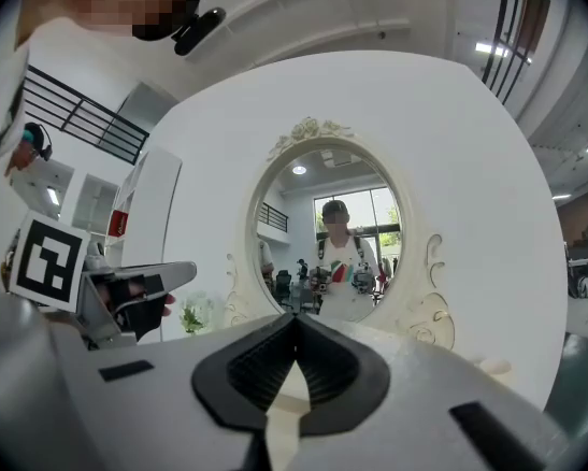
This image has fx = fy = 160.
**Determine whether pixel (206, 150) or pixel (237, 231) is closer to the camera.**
pixel (237, 231)

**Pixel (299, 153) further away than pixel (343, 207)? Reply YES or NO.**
YES.

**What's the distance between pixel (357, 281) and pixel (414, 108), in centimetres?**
59.4

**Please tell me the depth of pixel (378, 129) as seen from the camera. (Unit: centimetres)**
40.8

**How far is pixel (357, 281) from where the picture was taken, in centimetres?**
39.6

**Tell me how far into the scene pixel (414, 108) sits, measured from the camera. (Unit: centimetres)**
38.0

